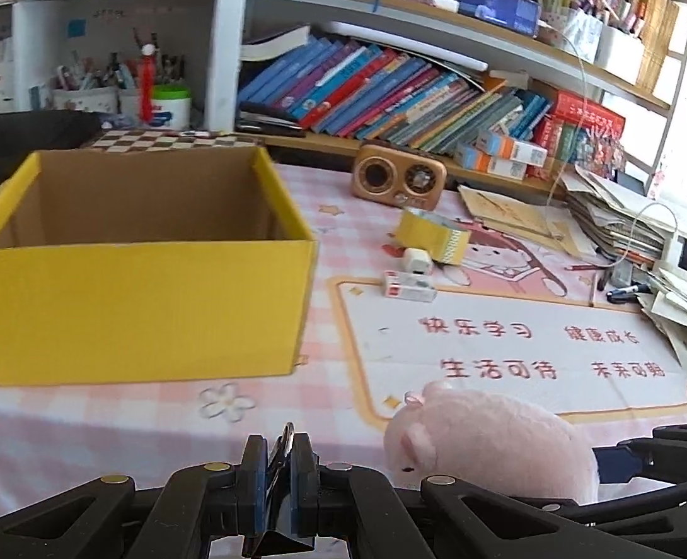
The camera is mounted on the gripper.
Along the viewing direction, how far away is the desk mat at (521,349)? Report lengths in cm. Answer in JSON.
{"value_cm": 47.0}
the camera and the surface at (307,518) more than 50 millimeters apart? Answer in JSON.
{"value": true}
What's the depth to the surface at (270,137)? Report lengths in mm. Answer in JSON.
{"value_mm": 804}
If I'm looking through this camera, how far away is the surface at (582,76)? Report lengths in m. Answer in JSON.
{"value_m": 0.796}
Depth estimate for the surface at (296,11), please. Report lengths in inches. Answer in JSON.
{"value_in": 34.8}
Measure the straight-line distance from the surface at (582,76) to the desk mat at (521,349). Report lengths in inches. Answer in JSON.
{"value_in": 25.8}
